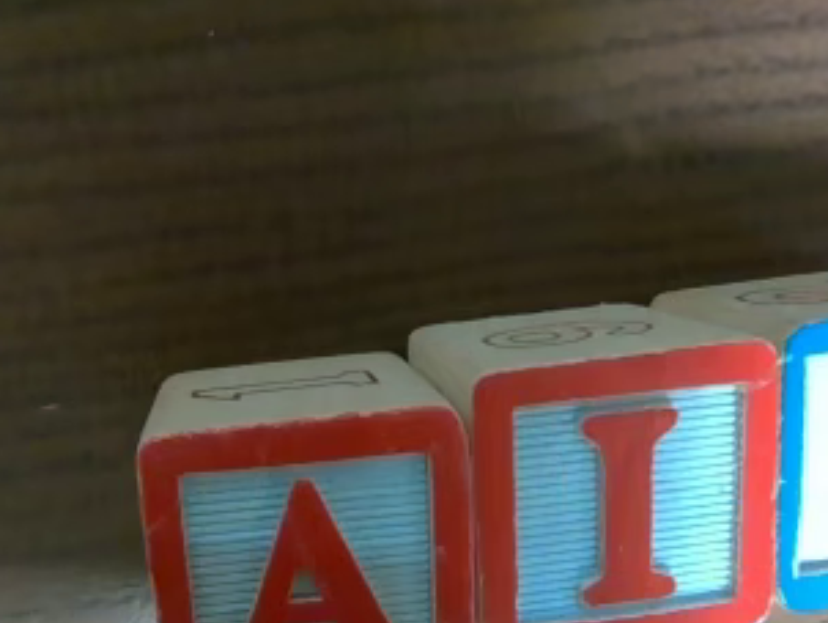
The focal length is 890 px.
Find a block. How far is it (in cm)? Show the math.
Location: (302, 473)
Endpoints: (150, 557), (469, 521)
Size in pixels = sqrt((469 - 150)**2 + (557 - 521)**2) = 321 px
Actual size ~ 2.9 cm
Depth = focal length * actual size / size in pixels = 890 * 2.9 / 321 = 8.0 cm
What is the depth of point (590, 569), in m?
0.086
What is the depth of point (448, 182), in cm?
10.5
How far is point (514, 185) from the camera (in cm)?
10.6
